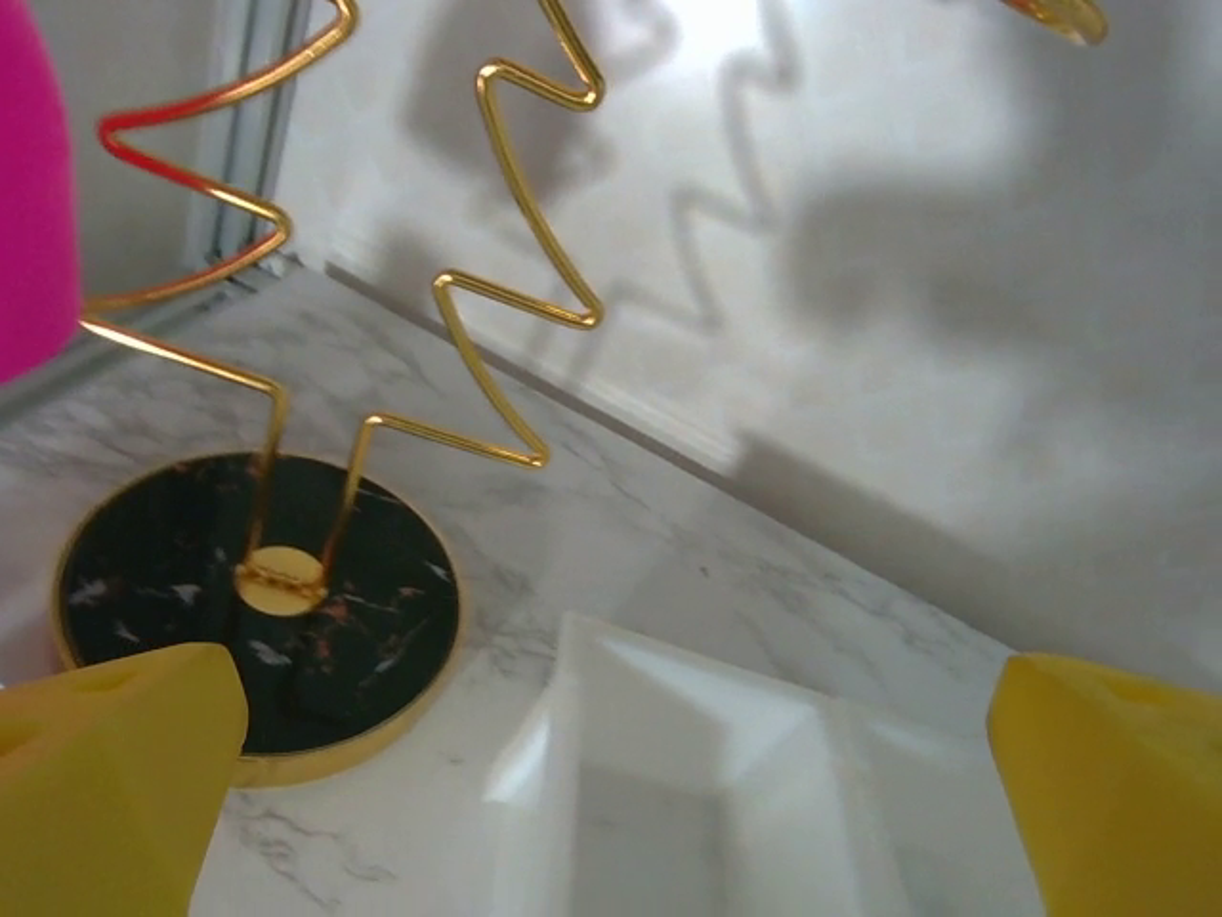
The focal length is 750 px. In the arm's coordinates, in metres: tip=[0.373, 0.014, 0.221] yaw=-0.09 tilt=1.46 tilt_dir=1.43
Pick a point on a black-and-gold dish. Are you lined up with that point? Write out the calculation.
Black-and-gold dish: at (251, 593)
Going straight down, the gripper lands: below the image
Offset right in the image ≈ -0.071 m
Offset up in the image ≈ 0.143 m
Image right, in the arm's axes = (cos(yaw), sin(yaw)) = (cos(-0.09), sin(-0.09)) = (0.996, -0.090)
Image up, in the arm's axes = (-sin(yaw), cos(yaw)) = (0.090, 0.996)
Move = offset right × image right + offset up × image up = -0.071 × (0.996, -0.090) + 0.143 × (0.090, 0.996) = (-0.058, 0.149) m
Target = tip + move = (0.373, 0.014) + (-0.058, 0.149) = (0.315, 0.163) m
Length of the move = √((-0.058)² + 0.149²) = 0.160 m
Lined up (within 0.02 m)? 0.160 ≥ 0.02, so no
